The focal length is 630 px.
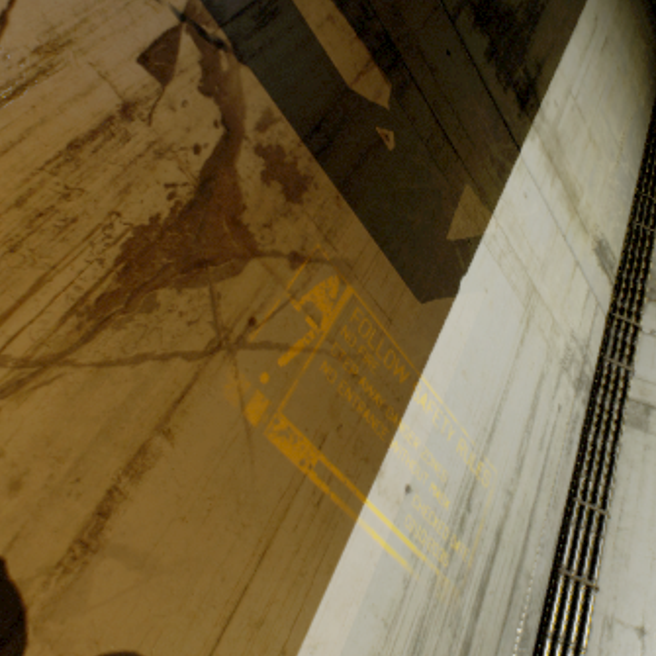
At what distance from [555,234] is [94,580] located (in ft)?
14.4

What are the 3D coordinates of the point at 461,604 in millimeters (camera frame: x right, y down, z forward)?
(829, 1634, 3875)

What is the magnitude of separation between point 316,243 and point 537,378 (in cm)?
247

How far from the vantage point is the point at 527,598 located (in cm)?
441

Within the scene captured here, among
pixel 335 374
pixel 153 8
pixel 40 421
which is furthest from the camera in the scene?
pixel 335 374

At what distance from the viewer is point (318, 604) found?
311 cm

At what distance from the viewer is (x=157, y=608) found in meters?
2.57

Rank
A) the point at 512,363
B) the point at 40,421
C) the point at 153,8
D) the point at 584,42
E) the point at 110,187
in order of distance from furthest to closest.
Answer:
the point at 584,42 → the point at 512,363 → the point at 153,8 → the point at 110,187 → the point at 40,421

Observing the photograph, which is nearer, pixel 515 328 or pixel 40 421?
pixel 40 421

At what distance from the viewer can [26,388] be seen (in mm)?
2299

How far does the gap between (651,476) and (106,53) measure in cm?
495

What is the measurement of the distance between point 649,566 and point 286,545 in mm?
3193

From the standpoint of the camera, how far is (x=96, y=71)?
2520mm

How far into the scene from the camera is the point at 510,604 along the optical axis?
4251mm

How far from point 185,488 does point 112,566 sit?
355mm

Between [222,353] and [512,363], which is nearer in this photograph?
[222,353]

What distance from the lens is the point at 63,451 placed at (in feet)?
7.77

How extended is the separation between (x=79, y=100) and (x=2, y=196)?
48cm

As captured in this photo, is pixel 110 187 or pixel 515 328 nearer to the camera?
pixel 110 187

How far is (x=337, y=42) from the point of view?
3.51 meters

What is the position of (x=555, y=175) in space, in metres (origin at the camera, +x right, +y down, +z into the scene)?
(2.12, -1.42, 5.46)

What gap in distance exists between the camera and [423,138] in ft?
13.2

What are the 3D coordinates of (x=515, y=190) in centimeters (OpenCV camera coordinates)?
(155, -113, 488)
